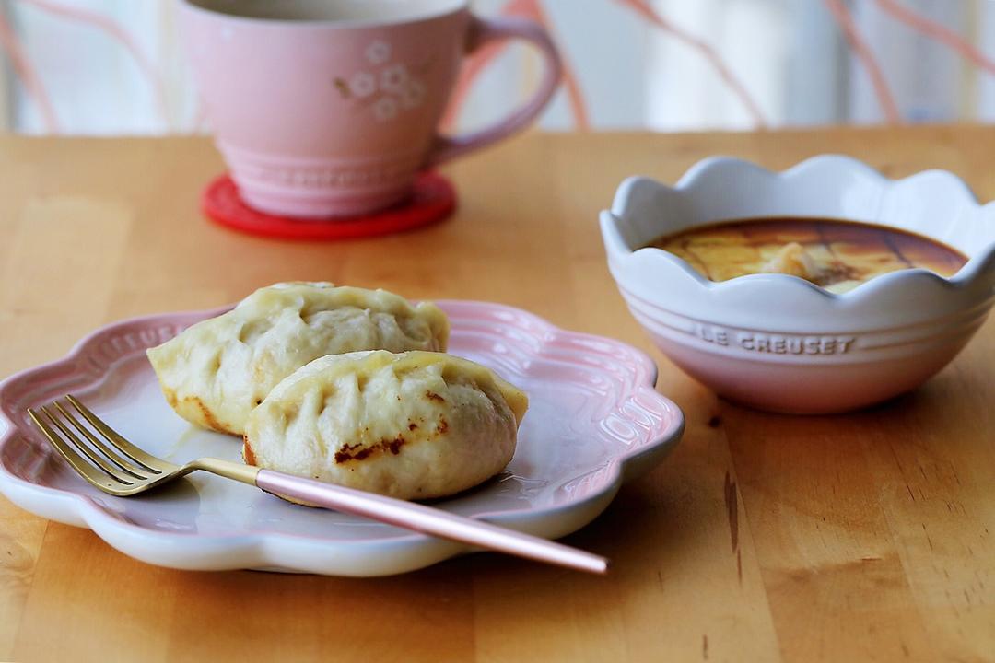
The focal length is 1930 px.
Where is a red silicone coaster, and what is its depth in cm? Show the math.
Pixel: (346, 227)
Endpoints: (207, 215), (454, 208)
Apparent size = sqrt((454 - 207)^2 + (215 - 208)^2) = 247 px
Real size ≈ 10.2 cm
Depth = focal length * real size / apparent size = 1930 * 10.2 / 247 = 79.7 cm
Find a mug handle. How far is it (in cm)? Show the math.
Pixel: (526, 110)
Endpoints: (435, 165), (538, 26)
Apparent size = sqrt((538 - 435)^2 + (165 - 26)^2) = 173 px
Real size ≈ 7.3 cm
Depth = focal length * real size / apparent size = 1930 * 7.3 / 173 = 81.4 cm
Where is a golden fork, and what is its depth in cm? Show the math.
Pixel: (151, 471)
Endpoints: (28, 414), (605, 562)
Apparent size = sqrt((605 - 28)^2 + (562 - 414)^2) = 596 px
Real size ≈ 15.9 cm
Depth = focal length * real size / apparent size = 1930 * 15.9 / 596 = 51.5 cm
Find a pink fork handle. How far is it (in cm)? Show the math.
Pixel: (429, 520)
Endpoints: (256, 475), (605, 567)
Apparent size = sqrt((605 - 256)^2 + (567 - 475)^2) = 361 px
Real size ≈ 9.0 cm
Depth = focal length * real size / apparent size = 1930 * 9.0 / 361 = 48.1 cm
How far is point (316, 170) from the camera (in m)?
0.772
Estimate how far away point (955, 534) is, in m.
0.530
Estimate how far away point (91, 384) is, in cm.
59.4
